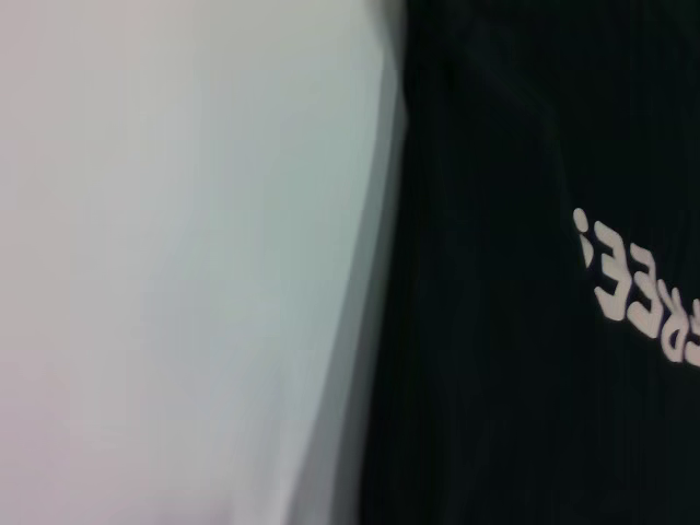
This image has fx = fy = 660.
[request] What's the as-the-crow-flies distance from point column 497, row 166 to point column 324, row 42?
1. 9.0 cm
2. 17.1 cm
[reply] 1.
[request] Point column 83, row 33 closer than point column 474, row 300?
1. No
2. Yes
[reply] 2.
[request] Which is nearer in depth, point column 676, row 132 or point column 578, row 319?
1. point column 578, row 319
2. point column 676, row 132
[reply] 1.
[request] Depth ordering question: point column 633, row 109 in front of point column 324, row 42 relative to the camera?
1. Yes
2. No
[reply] 2.
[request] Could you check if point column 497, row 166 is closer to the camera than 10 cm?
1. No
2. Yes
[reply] 1.
